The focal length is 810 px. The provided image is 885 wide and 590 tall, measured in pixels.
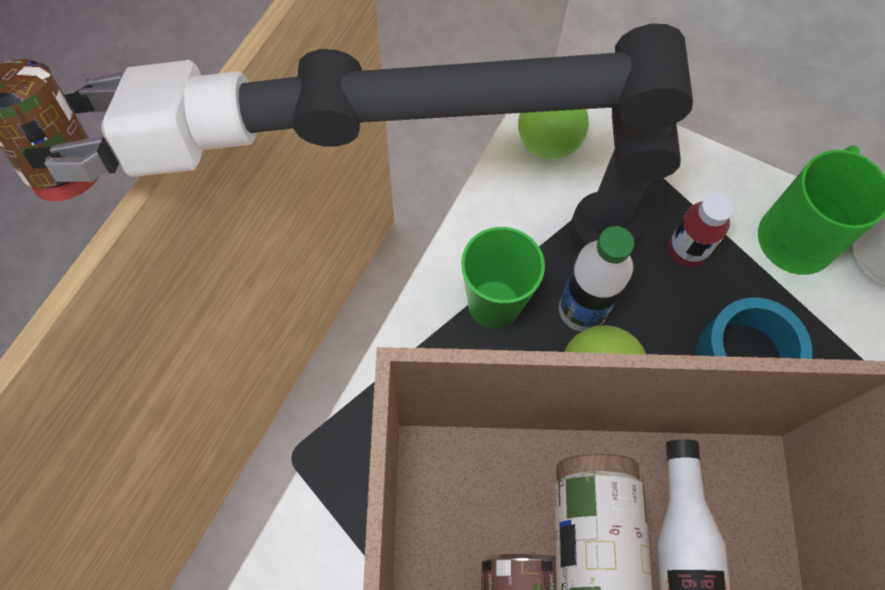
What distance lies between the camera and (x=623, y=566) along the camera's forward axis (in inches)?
25.13

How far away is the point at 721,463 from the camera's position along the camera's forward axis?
790 mm

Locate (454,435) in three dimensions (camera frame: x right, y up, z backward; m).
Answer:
(0.012, -0.138, -0.795)

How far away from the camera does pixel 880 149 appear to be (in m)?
1.001

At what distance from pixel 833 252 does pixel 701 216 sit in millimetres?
147

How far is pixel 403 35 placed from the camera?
70.10 inches

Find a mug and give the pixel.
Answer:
(837, 197)

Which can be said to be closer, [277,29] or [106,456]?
[277,29]

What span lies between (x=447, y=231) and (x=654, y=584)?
41.0 cm

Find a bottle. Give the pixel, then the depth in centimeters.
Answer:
(597,279), 72.8 centimeters

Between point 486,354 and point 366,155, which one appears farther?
point 366,155

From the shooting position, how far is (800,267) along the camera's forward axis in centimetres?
85.6

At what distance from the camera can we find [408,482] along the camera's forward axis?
77.8 centimetres

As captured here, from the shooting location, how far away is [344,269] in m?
1.441

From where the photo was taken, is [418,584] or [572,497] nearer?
[572,497]

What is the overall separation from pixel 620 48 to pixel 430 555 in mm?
476

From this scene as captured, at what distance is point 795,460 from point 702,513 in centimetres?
11.9

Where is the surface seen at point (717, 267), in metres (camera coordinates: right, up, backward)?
(0.296, 0.029, -0.871)

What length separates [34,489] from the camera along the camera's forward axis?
2.636ft
